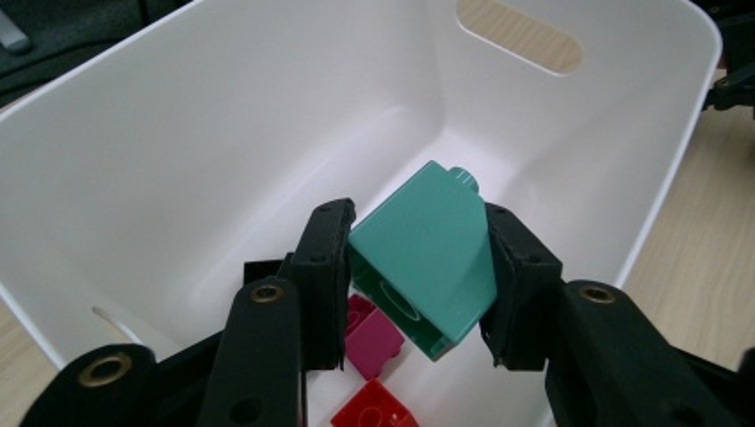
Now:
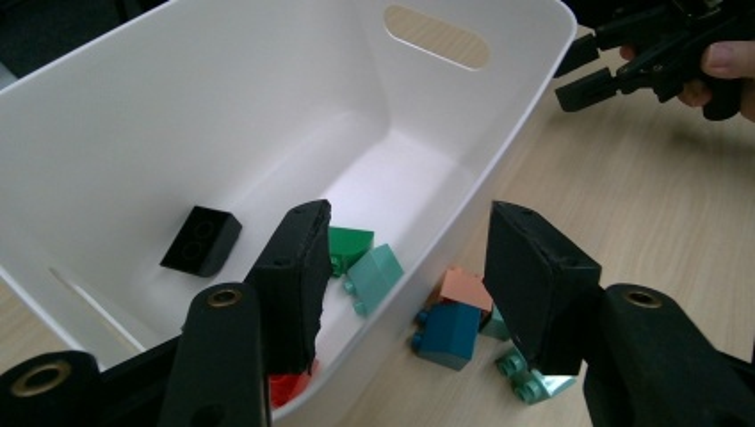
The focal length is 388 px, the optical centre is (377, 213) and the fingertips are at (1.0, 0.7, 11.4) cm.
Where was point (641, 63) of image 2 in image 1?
[744, 78]
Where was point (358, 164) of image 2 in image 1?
[406, 167]
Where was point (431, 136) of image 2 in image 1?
[491, 140]
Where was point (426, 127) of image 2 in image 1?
[486, 130]
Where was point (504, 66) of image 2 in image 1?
[599, 74]
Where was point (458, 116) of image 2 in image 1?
[529, 123]
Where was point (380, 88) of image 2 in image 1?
[437, 83]
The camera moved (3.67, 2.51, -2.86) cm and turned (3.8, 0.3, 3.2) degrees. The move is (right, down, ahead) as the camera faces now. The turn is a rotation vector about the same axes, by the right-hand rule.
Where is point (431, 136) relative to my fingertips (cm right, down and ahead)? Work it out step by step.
In image 1: (491, 140)
Lens distortion: small
Corrected for the turn = (491, 140) rotated by (-3.8, -0.3, -3.2) degrees = (484, 160)
Parallax in x = 484 - 431 = 53 px
Pixels from centre = 484 - 377 = 107 px
Depth = (focal length * move right - pixels from centre * move ahead) / parallax = (388 * 3.67 - 107 * (-2.86)) / 53 = (1423.96 - (-306.02)) / 53 = 1729.98 / 53 = 32.6 cm
Right of the camera = (x - centre x) * depth / focal length = (431 - 377) * 32.6 / 388 = 4.5 cm
Down from the camera = (y - centre y) * depth / focal length = (136 - 213) * 32.6 / 388 = -6.5 cm
From the fingertips = (right, down, depth) - fingertips = (4.5, -6.5, 32.6) - (1.0, 0.7, 11.4) = (3.5, -7.2, 21.2) cm
Between the fingers? no
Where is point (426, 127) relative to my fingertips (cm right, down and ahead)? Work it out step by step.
In image 1: (486, 130)
Lens distortion: small
Corrected for the turn = (486, 130) rotated by (-3.8, -0.3, -3.2) degrees = (478, 151)
Parallax in x = 478 - 426 = 52 px
Pixels from centre = 478 - 377 = 101 px
Depth = (focal length * move right - pixels from centre * move ahead) / parallax = (388 * 3.67 - 101 * (-2.86)) / 52 = (1423.96 - (-288.86)) / 52 = 1712.82 / 52 = 32.9 cm
Right of the camera = (x - centre x) * depth / focal length = (426 - 377) * 32.9 / 388 = 4.2 cm
Down from the camera = (y - centre y) * depth / focal length = (127 - 213) * 32.9 / 388 = -7.3 cm
From the fingertips = (right, down, depth) - fingertips = (4.2, -7.3, 32.9) - (1.0, 0.7, 11.4) = (3.2, -8.0, 21.5) cm
Between the fingers? no
